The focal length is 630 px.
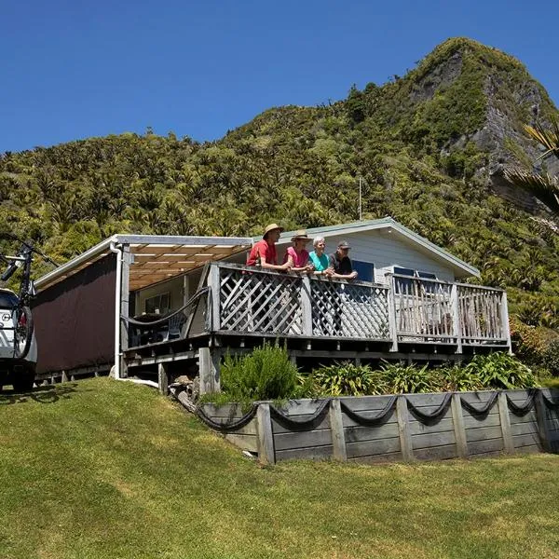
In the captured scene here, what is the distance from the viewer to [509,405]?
9578 mm

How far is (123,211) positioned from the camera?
29438 millimetres

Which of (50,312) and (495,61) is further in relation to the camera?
(495,61)

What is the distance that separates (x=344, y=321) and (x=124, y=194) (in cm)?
2360

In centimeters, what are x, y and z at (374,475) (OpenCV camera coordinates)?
(106, 219, 707)

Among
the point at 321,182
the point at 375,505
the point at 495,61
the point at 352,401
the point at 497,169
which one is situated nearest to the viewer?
the point at 375,505

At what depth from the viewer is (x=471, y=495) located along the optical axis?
6727 mm

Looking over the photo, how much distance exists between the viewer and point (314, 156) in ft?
149

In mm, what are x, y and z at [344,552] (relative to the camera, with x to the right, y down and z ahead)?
(499, 2109, 4879)

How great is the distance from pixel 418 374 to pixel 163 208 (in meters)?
22.6

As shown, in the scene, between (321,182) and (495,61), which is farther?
(495,61)

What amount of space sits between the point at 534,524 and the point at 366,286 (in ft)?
17.0

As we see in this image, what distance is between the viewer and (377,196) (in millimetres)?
39281

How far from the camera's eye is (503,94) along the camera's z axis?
191ft

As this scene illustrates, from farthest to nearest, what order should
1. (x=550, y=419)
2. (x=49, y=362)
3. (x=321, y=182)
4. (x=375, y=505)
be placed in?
(x=321, y=182) → (x=49, y=362) → (x=550, y=419) → (x=375, y=505)

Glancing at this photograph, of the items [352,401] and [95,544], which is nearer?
[95,544]

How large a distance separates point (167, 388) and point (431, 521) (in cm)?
492

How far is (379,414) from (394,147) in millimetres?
47252

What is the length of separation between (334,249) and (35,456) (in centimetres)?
822

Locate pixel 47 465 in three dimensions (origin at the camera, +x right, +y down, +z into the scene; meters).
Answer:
(-2.29, 1.84, 6.25)

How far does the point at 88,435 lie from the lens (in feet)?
23.9

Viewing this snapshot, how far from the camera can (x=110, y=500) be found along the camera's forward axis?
5.57 m

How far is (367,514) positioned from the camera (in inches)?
226
